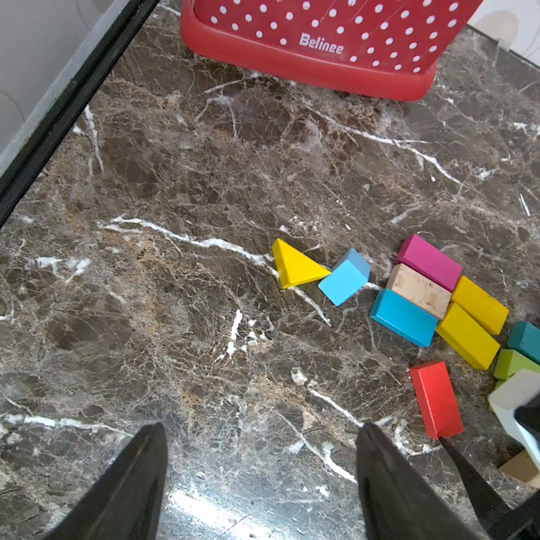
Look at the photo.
> How far from the camera would you say the teal brick @ (395, 312) is?
a: 17.4cm
b: 29.3cm
c: 49.2cm
b
> How far from the camera would you say the teal block @ (530, 342) is?
a: 30.8cm
b: 74.3cm
c: 47.8cm
d: 115.3cm
a
> how far sideways is the teal block @ (530, 342) from the tool tip
a: 27.9cm to the right
b: 27.9cm to the left
a
> How far do the fingertips need to slide left or right to match up with the teal brick @ (395, 312)?
a: 13.3cm to the right
b: 13.3cm to the left
a
